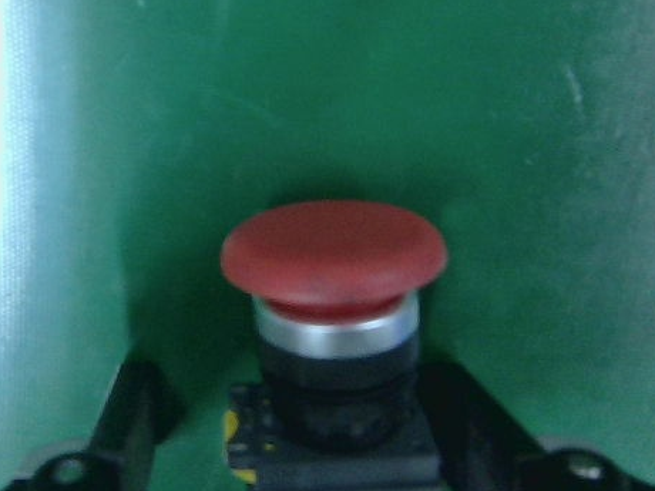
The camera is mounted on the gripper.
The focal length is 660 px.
So how far away from us is the red button in this picture? Measure in cm. 10.7
longest dimension the red button
Measure in cm. 3.8
